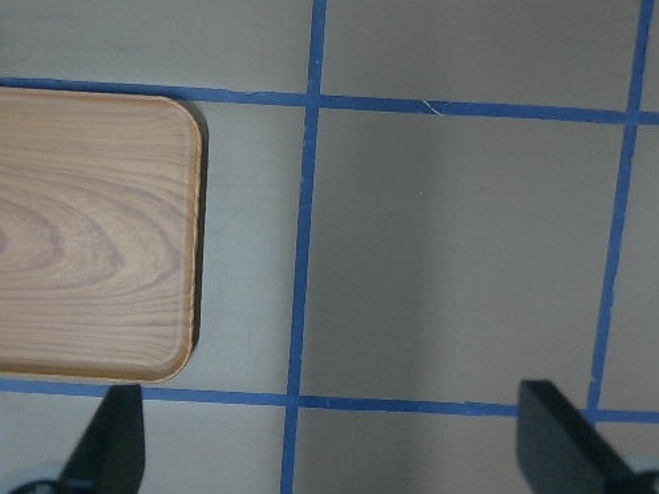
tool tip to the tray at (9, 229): 0.392 meters
